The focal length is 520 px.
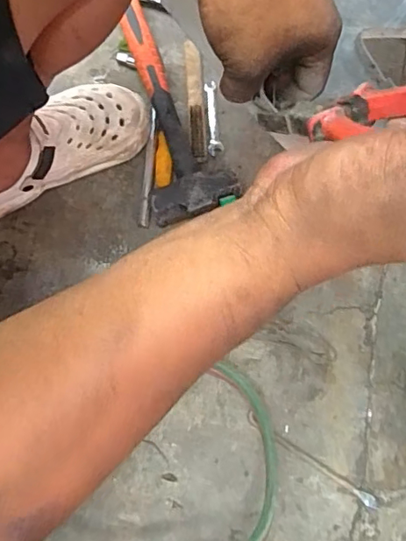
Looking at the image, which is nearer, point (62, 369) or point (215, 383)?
point (62, 369)

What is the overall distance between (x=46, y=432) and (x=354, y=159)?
0.172 metres

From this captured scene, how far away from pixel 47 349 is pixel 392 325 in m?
0.581

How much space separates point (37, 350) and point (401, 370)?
578 millimetres

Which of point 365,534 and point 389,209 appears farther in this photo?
point 365,534

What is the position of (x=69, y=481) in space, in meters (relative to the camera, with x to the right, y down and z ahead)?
(-0.057, 0.090, 0.230)

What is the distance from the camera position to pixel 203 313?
227mm

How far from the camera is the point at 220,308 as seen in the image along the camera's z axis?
0.227 metres

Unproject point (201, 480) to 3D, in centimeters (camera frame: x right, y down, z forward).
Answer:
(-0.2, 26.8, 67.8)

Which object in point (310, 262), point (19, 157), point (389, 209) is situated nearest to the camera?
point (389, 209)

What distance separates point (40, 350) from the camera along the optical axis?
0.772 ft

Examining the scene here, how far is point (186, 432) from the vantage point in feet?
2.266

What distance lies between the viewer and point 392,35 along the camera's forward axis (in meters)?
0.457

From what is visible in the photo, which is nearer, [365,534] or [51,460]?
[51,460]

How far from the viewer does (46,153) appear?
26.69 inches

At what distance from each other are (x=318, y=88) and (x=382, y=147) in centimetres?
18.0

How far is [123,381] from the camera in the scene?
0.749 ft

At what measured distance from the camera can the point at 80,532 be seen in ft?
2.217

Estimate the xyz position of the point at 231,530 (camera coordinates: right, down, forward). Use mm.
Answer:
(36, 326, 667)

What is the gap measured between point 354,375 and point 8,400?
0.554m

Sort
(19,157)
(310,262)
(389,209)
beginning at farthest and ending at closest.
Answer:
(19,157) > (310,262) > (389,209)

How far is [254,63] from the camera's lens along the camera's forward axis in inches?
12.25

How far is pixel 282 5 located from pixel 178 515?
1.992ft
